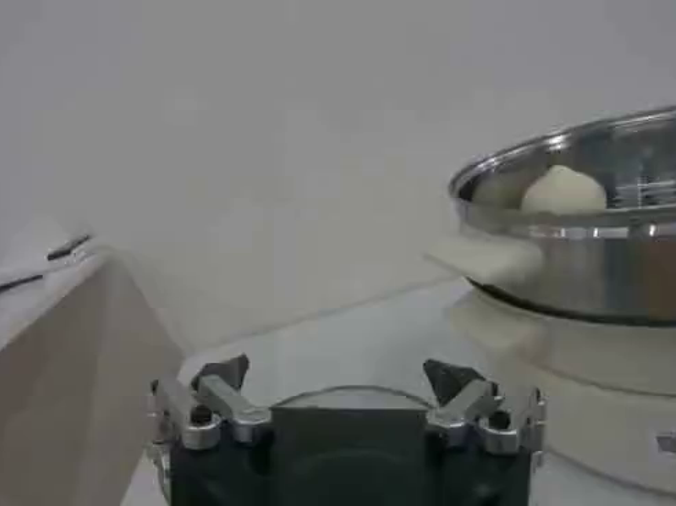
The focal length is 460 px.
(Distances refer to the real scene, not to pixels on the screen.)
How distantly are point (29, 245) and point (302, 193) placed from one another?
431 millimetres

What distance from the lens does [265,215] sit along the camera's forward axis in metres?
0.691

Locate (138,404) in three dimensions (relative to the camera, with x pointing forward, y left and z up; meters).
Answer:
(0.782, 0.353, -0.269)

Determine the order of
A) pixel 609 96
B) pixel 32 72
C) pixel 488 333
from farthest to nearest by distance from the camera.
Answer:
pixel 609 96
pixel 32 72
pixel 488 333

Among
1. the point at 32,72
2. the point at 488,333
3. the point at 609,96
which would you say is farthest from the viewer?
the point at 609,96

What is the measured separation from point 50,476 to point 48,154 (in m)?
0.595

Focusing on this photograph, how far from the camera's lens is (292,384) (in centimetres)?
58.6

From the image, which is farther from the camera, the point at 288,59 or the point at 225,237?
the point at 225,237

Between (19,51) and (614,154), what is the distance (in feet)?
2.451

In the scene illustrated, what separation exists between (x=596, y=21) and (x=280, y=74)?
0.436 m

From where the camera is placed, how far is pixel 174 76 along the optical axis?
0.620 meters

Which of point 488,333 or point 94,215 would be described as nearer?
point 488,333

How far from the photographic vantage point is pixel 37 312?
0.487 metres

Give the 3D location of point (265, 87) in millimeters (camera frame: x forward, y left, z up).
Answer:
(633, 103, 233)

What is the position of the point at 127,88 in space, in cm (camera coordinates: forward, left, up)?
(62.0, 29.6, 23.1)

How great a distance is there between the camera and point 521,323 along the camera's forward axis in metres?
0.334

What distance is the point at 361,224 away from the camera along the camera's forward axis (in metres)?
0.706

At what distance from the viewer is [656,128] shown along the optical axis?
45.5cm

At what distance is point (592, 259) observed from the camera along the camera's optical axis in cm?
27.2

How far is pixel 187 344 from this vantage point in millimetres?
751

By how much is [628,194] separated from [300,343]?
1.474 feet

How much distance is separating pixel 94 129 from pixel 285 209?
0.298m
